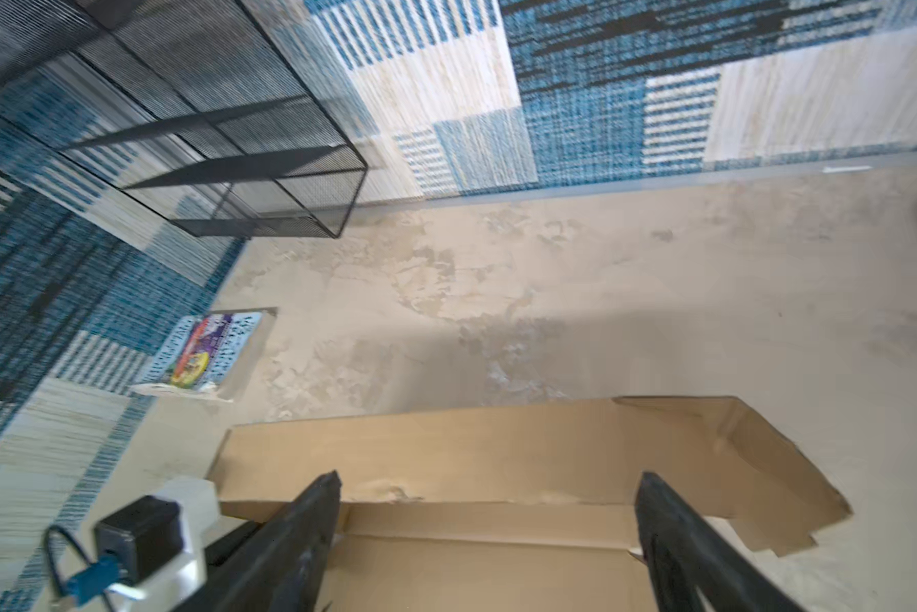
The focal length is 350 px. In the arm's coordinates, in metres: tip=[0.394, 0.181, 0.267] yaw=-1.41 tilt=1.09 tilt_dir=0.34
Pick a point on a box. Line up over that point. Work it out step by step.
Box: pixel (489, 497)
Going straight down, the gripper lands at: (578, 533)
Gap right in the picture ≈ -0.025 m
Gap up in the picture ≈ 0.009 m
Picture right, in the arm's axes = (cos(yaw), sin(yaw)) = (cos(-1.41), sin(-1.41)) = (0.160, -0.987)
Picture up, in the arm's axes = (-sin(yaw), cos(yaw)) = (0.987, 0.160)
Move = gap right × picture right + gap up × picture up = -0.025 × (0.160, -0.987) + 0.009 × (0.987, 0.160) = (0.005, 0.026) m
Target = tip + move = (0.394, 0.181) + (0.005, 0.026) = (0.399, 0.207) m
Length of the move = √(0.005² + 0.026²) = 0.026 m
Lined up already (within 0.02 m)? 0.026 ≥ 0.02, so no
